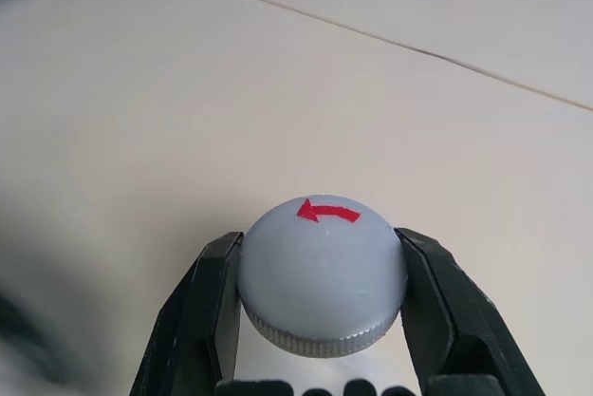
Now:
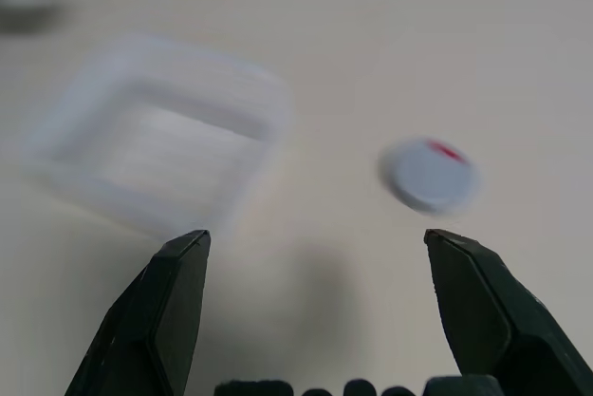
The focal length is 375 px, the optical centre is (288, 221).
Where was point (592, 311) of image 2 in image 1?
out of view
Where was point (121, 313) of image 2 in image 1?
on the gripper
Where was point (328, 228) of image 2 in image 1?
out of view
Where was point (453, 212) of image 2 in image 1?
out of view
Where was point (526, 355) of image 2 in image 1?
on the gripper
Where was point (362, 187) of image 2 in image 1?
out of view
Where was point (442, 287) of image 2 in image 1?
on the gripper
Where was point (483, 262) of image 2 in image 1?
on the gripper
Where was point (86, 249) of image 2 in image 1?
out of view
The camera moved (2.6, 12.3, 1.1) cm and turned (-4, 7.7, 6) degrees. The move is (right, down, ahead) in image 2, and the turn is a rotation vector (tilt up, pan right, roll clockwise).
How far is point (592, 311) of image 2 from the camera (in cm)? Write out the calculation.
Match in image 1: out of view, so can't triangulate
Depth ~ 14.9 cm
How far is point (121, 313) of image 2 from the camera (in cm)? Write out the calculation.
Match in image 1: it moves with the camera, so can't triangulate
Depth ~ 8.0 cm
